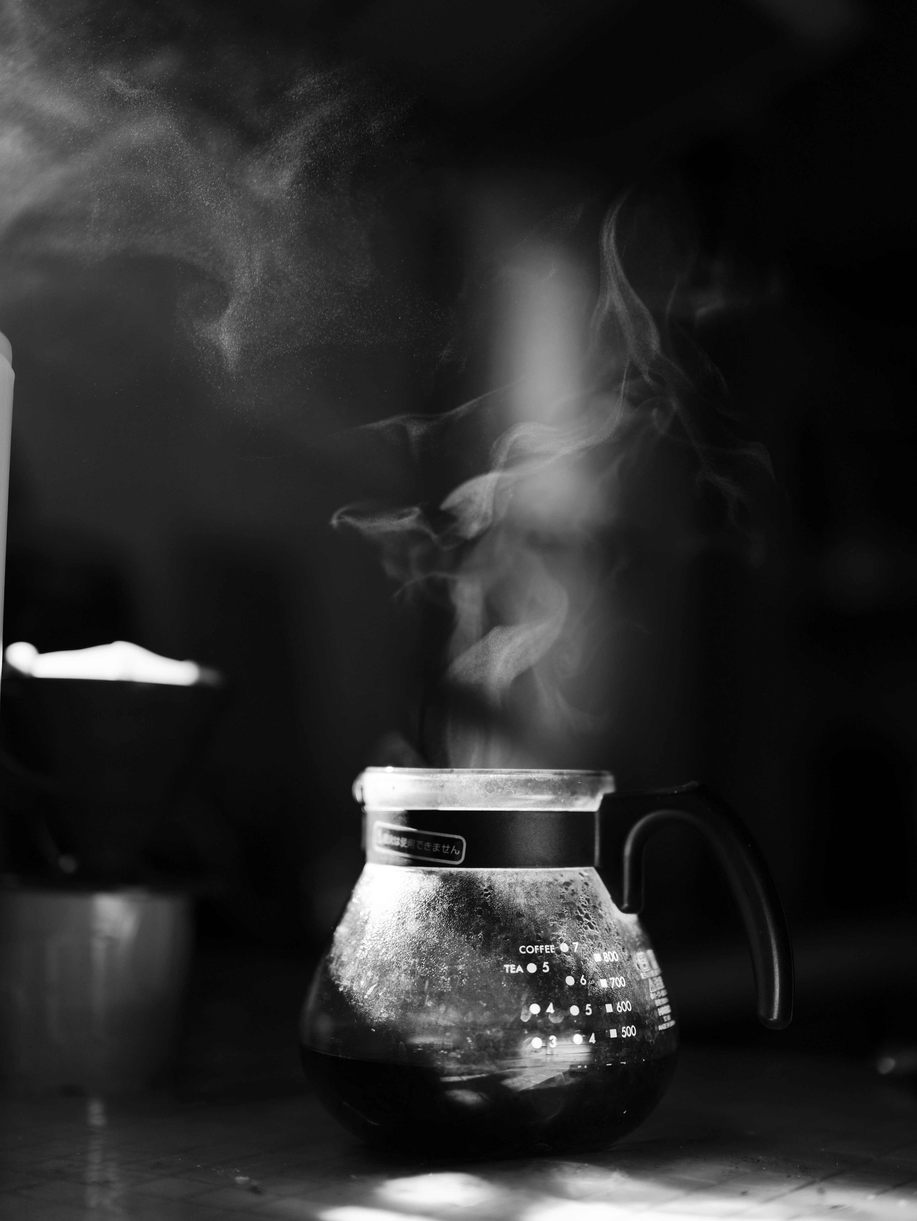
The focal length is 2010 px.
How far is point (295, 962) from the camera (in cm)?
108.7
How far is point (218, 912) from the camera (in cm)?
108.0
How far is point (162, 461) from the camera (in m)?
1.063
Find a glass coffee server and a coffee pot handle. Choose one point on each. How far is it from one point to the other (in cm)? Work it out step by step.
Glass coffee server: at (513, 962), depth ≈ 72.8 cm
Coffee pot handle: at (735, 862), depth ≈ 75.3 cm
Difference across the image ≈ 9.0 cm
Depth difference = 75.3 - 72.8 = 2.5 cm
Distance = √(difference across the image² + depth difference²) = √(9.0² + 2.5²) = 9.3 cm
